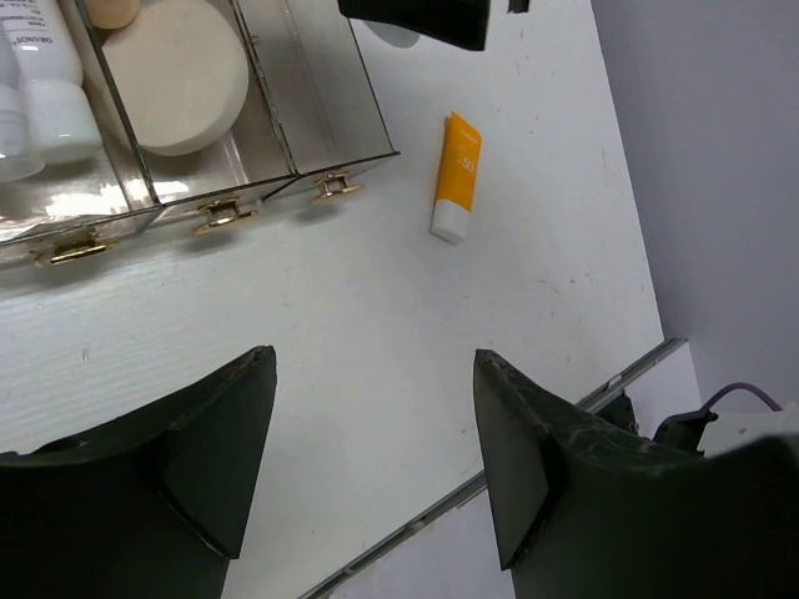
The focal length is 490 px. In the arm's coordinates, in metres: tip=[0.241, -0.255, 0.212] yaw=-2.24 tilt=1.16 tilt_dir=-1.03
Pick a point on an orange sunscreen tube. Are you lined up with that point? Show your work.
Orange sunscreen tube: at (465, 140)
Spot straight below the gripper: (186, 367)
Gap right in the image ≈ 0.222 m
Gap up in the image ≈ 0.206 m
Image right, in the arm's axes = (cos(yaw), sin(yaw)) = (cos(-2.24), sin(-2.24)) = (-0.620, -0.784)
Image up, in the arm's axes = (-sin(yaw), cos(yaw)) = (0.784, -0.620)
Move = gap right * image right + gap up * image up = 0.222 * (-0.620, -0.784) + 0.206 * (0.784, -0.620) = (0.024, -0.302) m
Target = tip + move = (0.241, -0.255) + (0.024, -0.302) = (0.265, -0.557) m
Length of the move = sqrt(0.024^2 + (-0.302)^2) = 0.303 m
Lined up (within 0.02 m)? 0.303 >= 0.02, so no
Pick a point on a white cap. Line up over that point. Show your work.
White cap: at (65, 130)
Spot straight below the gripper: (186, 367)
Gap right in the image ≈ -0.077 m
Gap up in the image ≈ 0.114 m
Image right, in the arm's axes = (cos(yaw), sin(yaw)) = (cos(-2.24), sin(-2.24)) = (-0.620, -0.784)
Image up, in the arm's axes = (-sin(yaw), cos(yaw)) = (0.784, -0.620)
Move = gap right * image right + gap up * image up = -0.077 * (-0.620, -0.784) + 0.114 * (0.784, -0.620) = (0.137, -0.010) m
Target = tip + move = (0.241, -0.255) + (0.137, -0.010) = (0.378, -0.265) m
Length of the move = sqrt(0.137^2 + (-0.010)^2) = 0.137 m
Lined up already (within 0.02 m)? 0.137 >= 0.02, so no
